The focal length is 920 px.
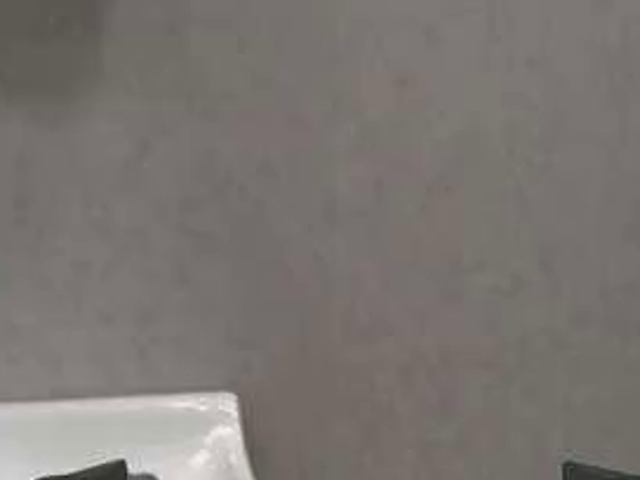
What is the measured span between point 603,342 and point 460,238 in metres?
0.175

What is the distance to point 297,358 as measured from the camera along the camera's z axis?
2.573ft

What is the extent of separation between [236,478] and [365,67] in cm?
34.0

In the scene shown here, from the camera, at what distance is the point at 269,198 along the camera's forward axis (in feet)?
2.468

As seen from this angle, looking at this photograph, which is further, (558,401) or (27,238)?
(558,401)

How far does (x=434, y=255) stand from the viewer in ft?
2.604

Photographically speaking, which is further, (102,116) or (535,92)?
(535,92)

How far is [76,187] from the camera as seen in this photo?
2.348ft

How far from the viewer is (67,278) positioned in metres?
0.727

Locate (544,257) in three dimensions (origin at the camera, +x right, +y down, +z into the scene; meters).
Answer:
(0.198, 0.016, 0.816)

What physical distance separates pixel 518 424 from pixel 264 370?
9.62 inches

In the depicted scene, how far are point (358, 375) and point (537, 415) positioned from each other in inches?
6.97

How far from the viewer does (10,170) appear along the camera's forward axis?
2.304 feet

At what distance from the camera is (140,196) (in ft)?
2.389

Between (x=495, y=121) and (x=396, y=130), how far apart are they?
0.087 meters

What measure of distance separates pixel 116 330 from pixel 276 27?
10.82 inches

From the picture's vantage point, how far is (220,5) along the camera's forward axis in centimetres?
71.5

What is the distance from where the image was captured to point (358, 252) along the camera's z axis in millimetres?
778

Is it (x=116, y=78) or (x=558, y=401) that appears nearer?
(x=116, y=78)

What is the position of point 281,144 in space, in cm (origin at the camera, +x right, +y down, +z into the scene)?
(-3.2, -7.6, 74.6)

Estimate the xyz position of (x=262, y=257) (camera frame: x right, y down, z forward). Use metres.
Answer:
(-0.048, 0.015, 0.760)
